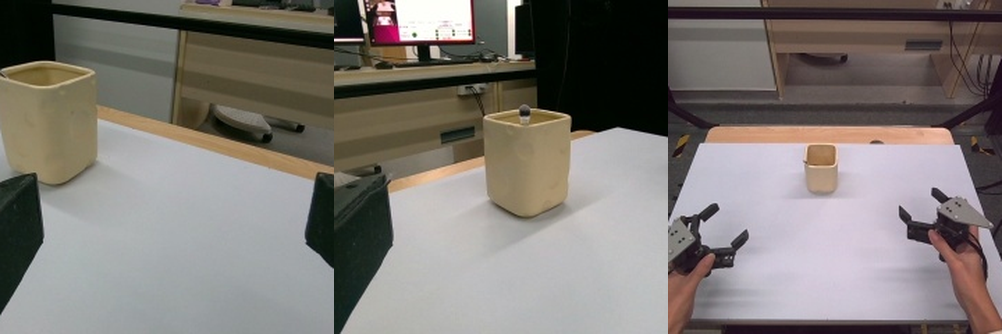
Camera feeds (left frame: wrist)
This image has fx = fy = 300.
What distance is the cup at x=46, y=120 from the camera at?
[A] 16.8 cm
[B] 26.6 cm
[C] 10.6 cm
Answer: [B]
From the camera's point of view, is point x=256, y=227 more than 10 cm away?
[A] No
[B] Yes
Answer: [B]
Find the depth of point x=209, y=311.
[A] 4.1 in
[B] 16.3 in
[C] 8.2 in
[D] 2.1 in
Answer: [C]
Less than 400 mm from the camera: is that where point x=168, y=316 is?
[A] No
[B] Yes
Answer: [B]
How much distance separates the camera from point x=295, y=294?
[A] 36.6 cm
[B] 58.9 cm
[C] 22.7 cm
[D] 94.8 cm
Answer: [C]
